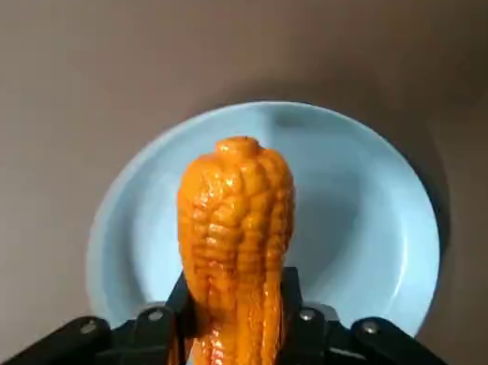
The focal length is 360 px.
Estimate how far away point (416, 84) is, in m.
0.198
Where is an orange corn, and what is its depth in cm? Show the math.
Pixel: (236, 191)
Opposite edges: (182, 257), (283, 257)
Size in the image = 283 - 182 = 101 px
Actual size ≈ 3.4 cm
Depth = focal length · actual size / size in the image = 360 · 3.4 / 101 = 12.1 cm
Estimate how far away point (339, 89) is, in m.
0.195
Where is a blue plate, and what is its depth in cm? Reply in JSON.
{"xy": [363, 252], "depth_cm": 21.3}
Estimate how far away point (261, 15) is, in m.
0.184
